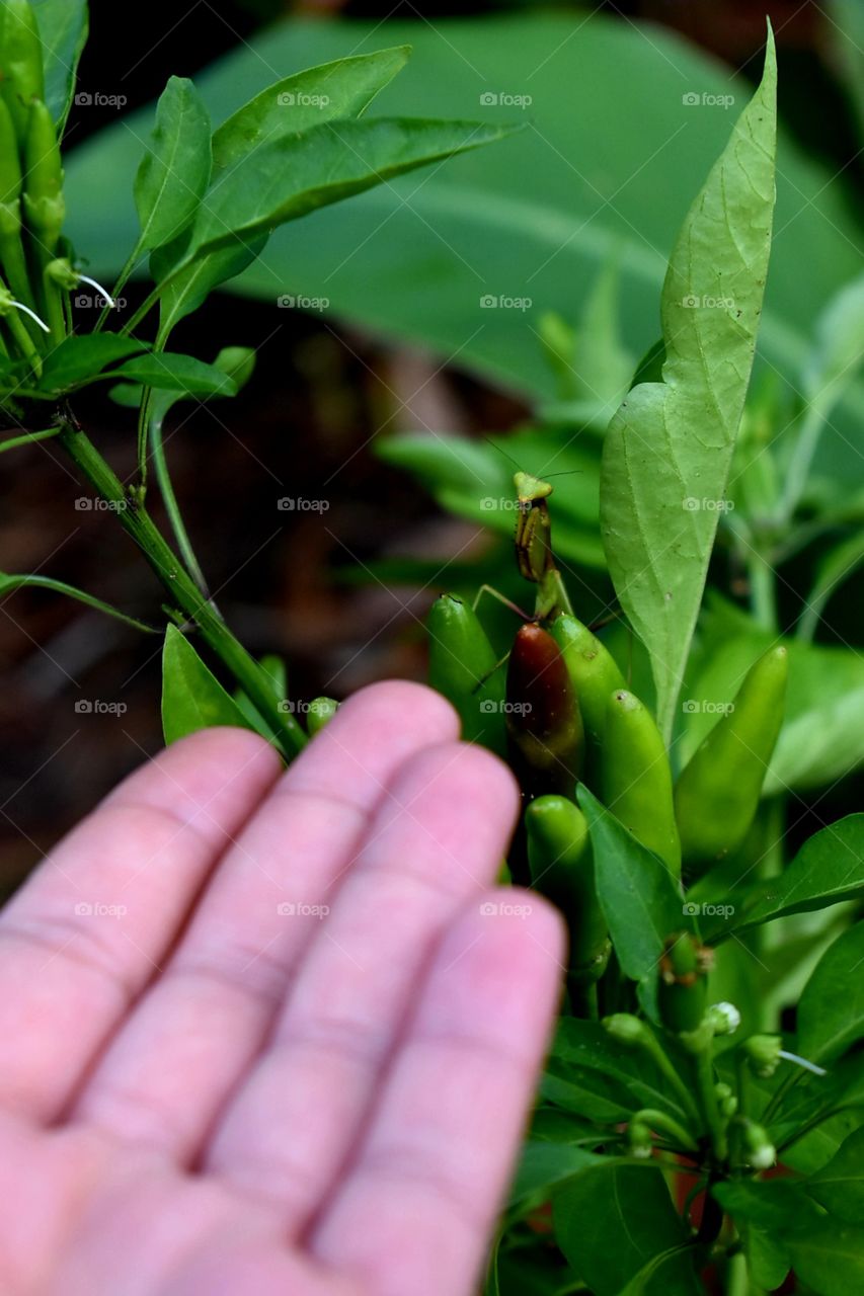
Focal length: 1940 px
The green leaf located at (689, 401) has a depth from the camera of 29 cm.
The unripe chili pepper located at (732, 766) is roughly 1 cm across.
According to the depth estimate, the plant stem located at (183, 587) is 30 cm from the camera.
